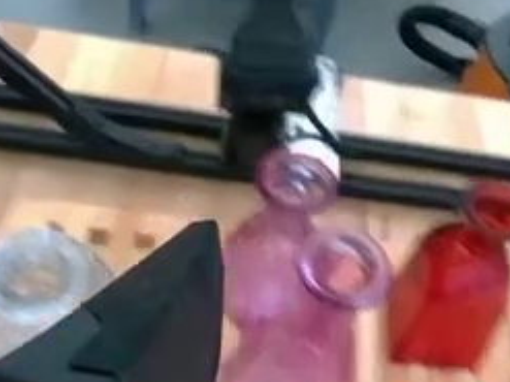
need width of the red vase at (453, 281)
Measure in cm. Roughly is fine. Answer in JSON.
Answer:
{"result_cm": 5}
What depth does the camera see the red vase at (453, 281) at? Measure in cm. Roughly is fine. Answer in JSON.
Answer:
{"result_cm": 33}
